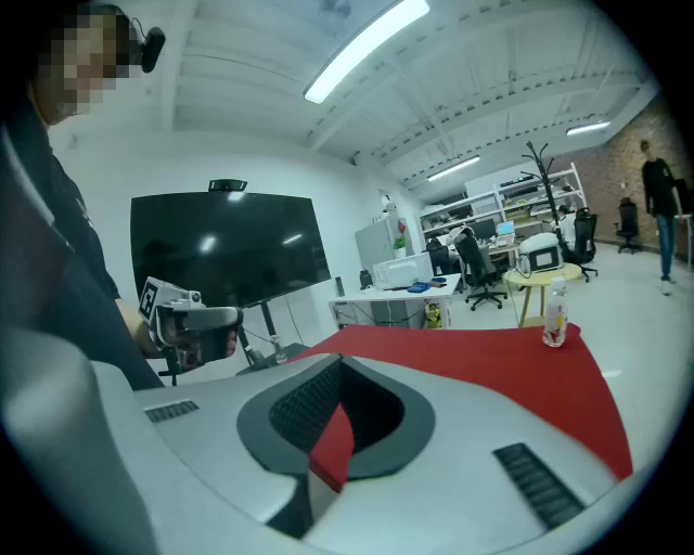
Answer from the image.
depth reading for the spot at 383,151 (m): 2.5
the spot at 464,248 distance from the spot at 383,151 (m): 2.2
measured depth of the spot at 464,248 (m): 2.0
